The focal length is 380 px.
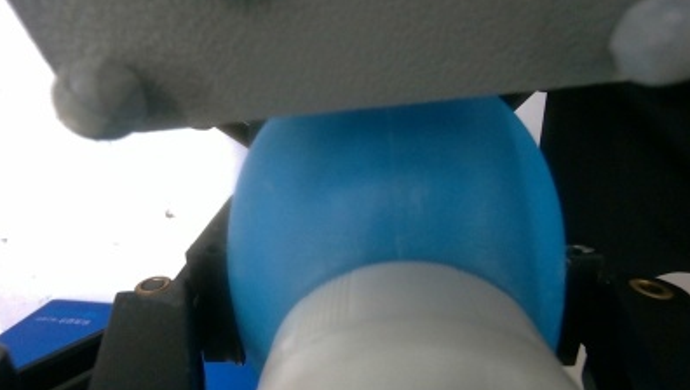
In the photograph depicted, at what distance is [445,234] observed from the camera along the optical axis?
6.4cm

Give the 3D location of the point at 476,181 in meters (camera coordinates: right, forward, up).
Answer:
(0.023, 0.065, 0.002)

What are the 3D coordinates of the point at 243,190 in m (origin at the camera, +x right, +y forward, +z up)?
(-0.021, 0.078, 0.001)

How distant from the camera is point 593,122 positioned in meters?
0.317

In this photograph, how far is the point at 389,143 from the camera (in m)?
0.066

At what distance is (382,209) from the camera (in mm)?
64

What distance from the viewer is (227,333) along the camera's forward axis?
0.269 ft

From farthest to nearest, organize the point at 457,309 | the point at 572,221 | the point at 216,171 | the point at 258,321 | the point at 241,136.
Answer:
the point at 572,221
the point at 216,171
the point at 241,136
the point at 258,321
the point at 457,309

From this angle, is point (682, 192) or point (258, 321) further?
point (682, 192)

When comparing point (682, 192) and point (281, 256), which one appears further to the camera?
point (682, 192)

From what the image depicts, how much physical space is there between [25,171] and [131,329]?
30.7cm

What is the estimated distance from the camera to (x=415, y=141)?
0.216ft

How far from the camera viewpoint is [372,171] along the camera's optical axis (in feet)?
0.214

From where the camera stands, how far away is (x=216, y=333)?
0.081 m

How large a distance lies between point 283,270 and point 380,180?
0.96 inches

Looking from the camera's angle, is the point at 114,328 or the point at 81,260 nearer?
the point at 114,328

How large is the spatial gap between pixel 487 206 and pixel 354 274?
2.6 cm

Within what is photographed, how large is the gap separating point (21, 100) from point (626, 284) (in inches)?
13.86

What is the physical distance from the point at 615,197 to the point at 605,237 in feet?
0.124

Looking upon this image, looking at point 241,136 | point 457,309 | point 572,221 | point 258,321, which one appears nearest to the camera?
point 457,309

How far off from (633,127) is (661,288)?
1.002 ft

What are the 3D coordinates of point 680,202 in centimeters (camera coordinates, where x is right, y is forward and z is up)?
(27.6, 31.4, -0.7)

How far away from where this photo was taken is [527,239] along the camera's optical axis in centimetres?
6.8
